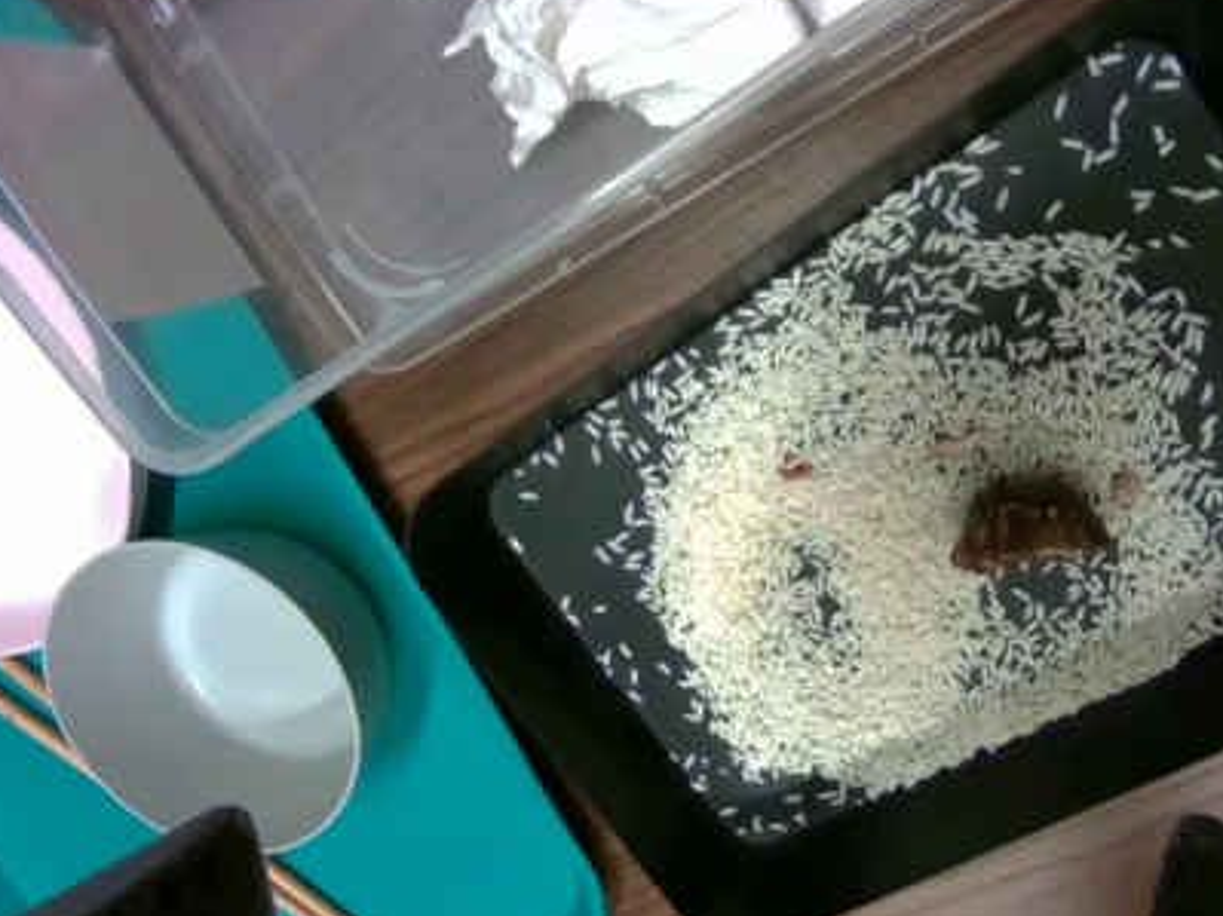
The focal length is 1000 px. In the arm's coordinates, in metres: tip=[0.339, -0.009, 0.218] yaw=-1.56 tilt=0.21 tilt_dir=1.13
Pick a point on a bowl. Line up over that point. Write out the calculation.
Bowl: at (213, 632)
Going straight down, the gripper lands at: (847, 377)
Gap right in the picture ≈ -0.235 m
Gap up in the picture ≈ -0.109 m
Picture right, in the arm's axes = (cos(yaw), sin(yaw)) = (cos(-1.56), sin(-1.56)) = (0.011, -1.000)
Picture up, in the arm's axes = (-sin(yaw), cos(yaw)) = (1.000, 0.011)
Move = gap right · picture right + gap up · picture up = -0.235 · (0.011, -1.000) + (-0.109) · (1.000, 0.011) = (-0.112, 0.234) m
Target = tip + move = (0.339, -0.009) + (-0.112, 0.234) = (0.227, 0.225) m
Distance to move = √((-0.112)² + 0.234²) = 0.259 m
Lined up before the move (within 0.02 m)? 0.259 ≥ 0.02, so no
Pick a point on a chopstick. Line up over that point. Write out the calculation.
Chopstick: at (295, 899)
Going straight down, the gripper lands at: (847, 377)
Gap right in the picture ≈ -0.217 m
Gap up in the picture ≈ -0.231 m
Picture right, in the arm's axes = (cos(yaw), sin(yaw)) = (cos(-1.56), sin(-1.56)) = (0.011, -1.000)
Picture up, in the arm's axes = (-sin(yaw), cos(yaw)) = (1.000, 0.011)
Move = gap right · picture right + gap up · picture up = -0.217 · (0.011, -1.000) + (-0.231) · (1.000, 0.011) = (-0.233, 0.214) m
Target = tip + move = (0.339, -0.009) + (-0.233, 0.214) = (0.106, 0.205) m
Distance to move = √((-0.233)² + 0.214²) = 0.316 m
Lined up before the move (within 0.02 m)? 0.316 ≥ 0.02, so no
